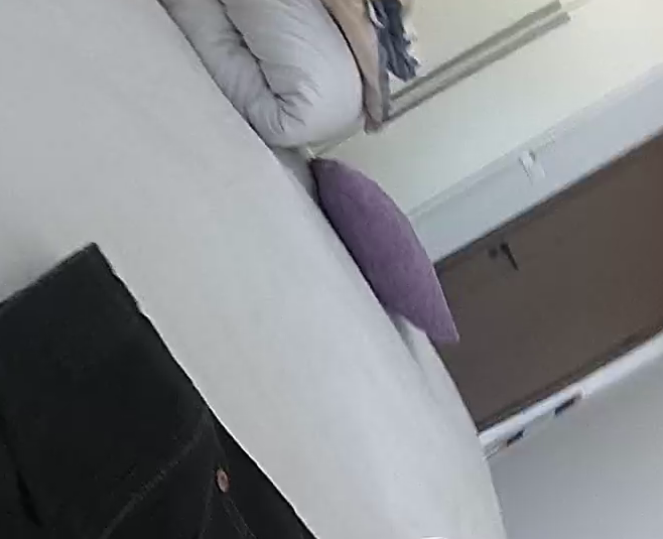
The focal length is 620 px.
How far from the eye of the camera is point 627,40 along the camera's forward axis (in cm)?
261.7

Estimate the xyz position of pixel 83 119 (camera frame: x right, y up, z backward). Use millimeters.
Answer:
(-175, 115, -425)

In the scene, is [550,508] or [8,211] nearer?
[8,211]

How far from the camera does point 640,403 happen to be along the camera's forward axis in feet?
10.113

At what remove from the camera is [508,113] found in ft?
8.951

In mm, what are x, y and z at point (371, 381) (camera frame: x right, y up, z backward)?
(53, -141, -795)

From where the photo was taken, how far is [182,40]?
3.336 feet

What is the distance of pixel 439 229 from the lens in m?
3.451

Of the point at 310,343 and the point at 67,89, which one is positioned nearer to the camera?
the point at 67,89

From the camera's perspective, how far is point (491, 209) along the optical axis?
11.249 ft

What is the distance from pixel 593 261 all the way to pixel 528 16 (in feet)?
4.745

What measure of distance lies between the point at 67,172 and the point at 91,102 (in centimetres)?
13.3

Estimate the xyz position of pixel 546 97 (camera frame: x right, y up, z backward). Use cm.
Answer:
(101.6, 80.3, -269.7)

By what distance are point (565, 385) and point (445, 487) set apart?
2955mm

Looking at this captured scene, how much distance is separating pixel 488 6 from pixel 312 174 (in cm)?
187.4

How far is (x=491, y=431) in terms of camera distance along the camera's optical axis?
3596 millimetres

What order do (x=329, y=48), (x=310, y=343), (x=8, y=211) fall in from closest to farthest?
(x=8, y=211) < (x=310, y=343) < (x=329, y=48)

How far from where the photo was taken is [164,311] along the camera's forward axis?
14.25 inches

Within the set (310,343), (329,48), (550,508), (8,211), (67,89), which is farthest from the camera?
(550,508)

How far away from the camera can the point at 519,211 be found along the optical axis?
3451mm

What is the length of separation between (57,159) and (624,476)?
2.900m

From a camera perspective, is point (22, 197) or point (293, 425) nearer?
point (22, 197)

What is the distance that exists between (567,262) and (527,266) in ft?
0.820
